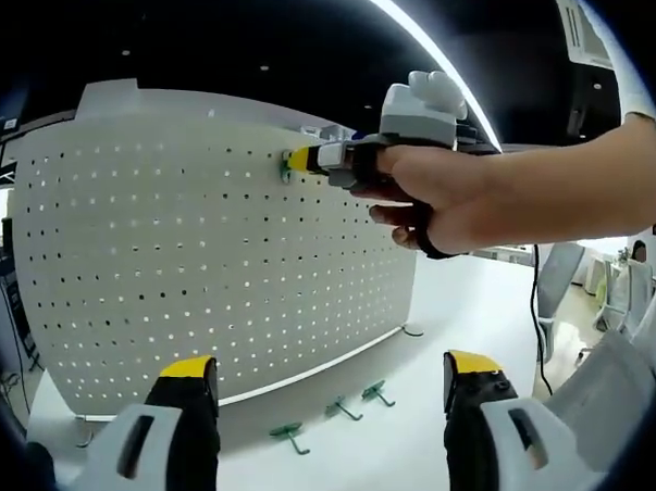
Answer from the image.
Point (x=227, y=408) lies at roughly 24.1 cm from the camera.
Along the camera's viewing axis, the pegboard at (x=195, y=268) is 21.9 cm out.
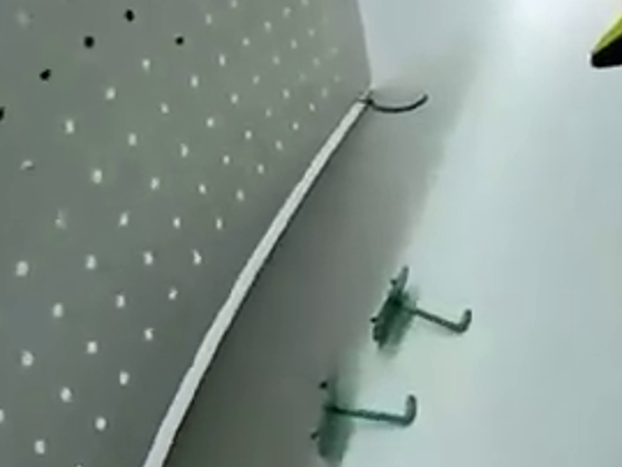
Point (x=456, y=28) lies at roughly 55.4 cm from the camera.
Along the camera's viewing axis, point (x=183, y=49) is 23.8 cm out.
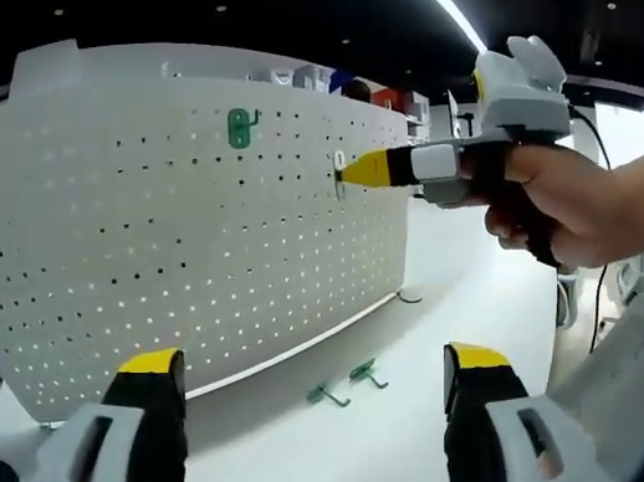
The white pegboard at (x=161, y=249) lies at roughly 22.5 cm from the camera.
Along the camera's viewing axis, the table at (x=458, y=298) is 50.3 cm out.
